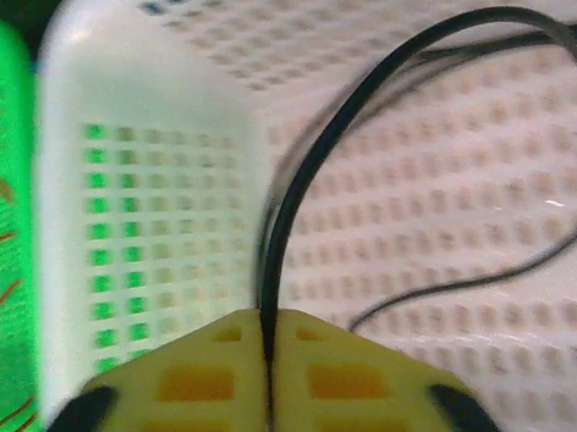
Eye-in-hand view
**Question:** Which direction, left or right, would you tug the white basket at column 192, row 56 to get it nearer the middle of the image?
**Answer:** right

**Question:** Is the white basket at column 192, row 56 neither left of the centre nor in the exact middle of the photo?
**Answer:** no

